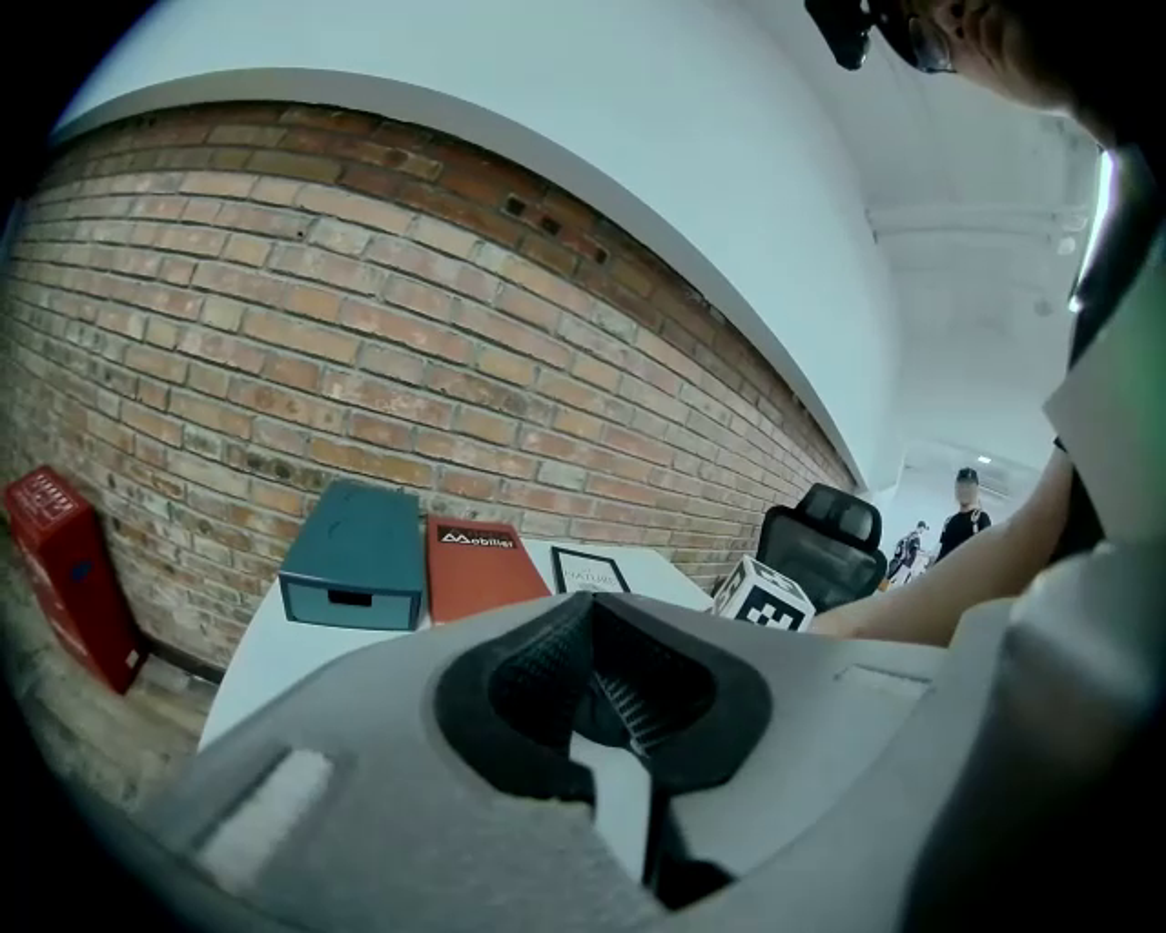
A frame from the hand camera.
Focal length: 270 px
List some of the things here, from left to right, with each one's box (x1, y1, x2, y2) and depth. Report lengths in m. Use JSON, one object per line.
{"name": "teal storage box", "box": [279, 481, 424, 631], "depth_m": 0.242}
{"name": "red book", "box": [426, 514, 550, 623], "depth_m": 0.372}
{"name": "black framed sign", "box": [550, 547, 630, 594], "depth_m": 0.517}

